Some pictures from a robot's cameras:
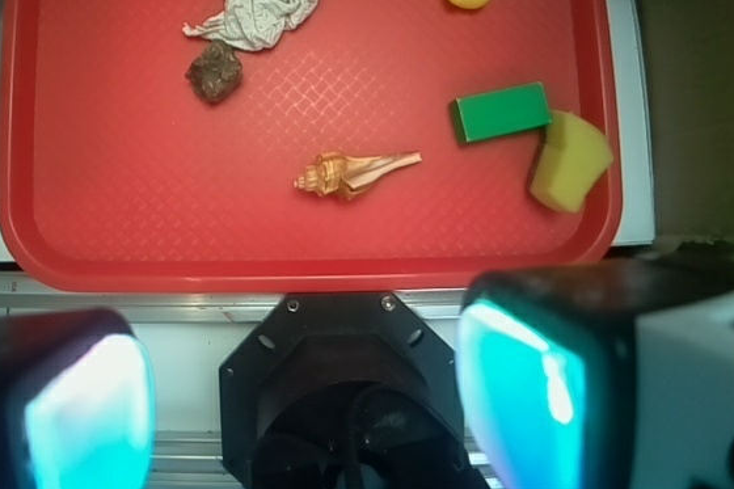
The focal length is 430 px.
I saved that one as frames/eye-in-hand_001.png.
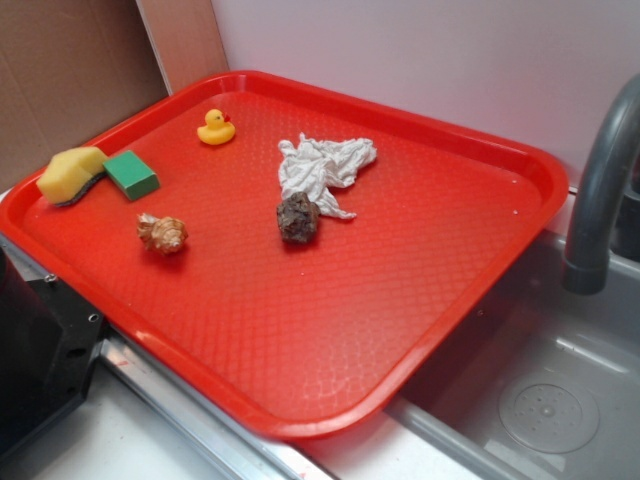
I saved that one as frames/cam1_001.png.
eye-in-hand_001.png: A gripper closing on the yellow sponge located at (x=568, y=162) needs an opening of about 0.042 m.
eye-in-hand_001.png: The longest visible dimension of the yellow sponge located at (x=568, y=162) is 0.062 m.
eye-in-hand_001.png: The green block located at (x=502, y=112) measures 0.029 m across.
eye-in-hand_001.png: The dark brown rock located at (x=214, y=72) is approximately 0.036 m in width.
